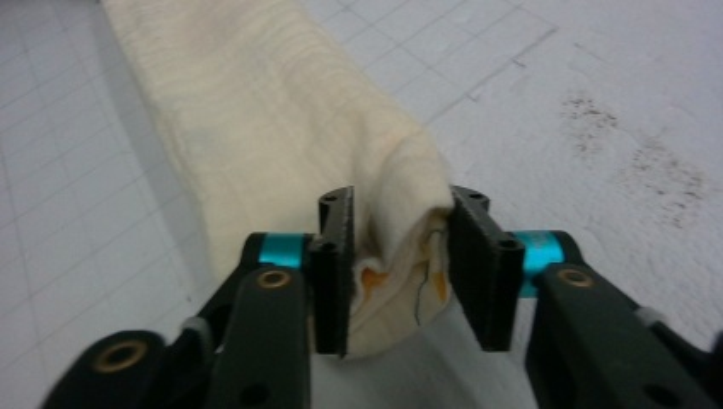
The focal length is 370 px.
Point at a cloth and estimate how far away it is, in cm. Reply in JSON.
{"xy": [282, 130], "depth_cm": 14.2}
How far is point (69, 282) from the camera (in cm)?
12.9
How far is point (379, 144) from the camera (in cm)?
12.0
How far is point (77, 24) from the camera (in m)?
0.212
